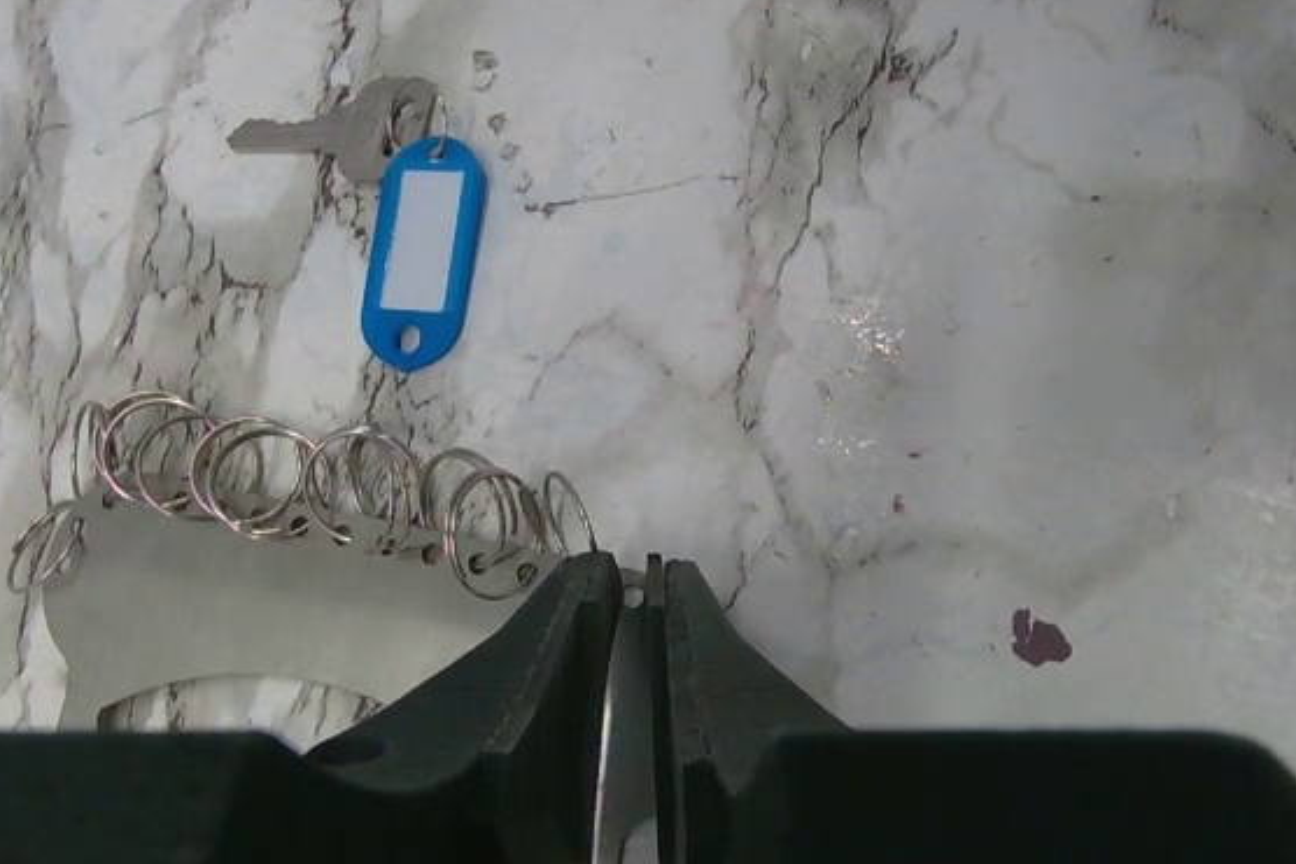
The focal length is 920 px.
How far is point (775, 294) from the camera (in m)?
0.165
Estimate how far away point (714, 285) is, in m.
0.169
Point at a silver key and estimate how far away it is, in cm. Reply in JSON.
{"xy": [390, 112], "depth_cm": 19.6}
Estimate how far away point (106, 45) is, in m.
0.230
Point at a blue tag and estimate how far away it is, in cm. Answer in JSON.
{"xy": [432, 210], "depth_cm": 18.6}
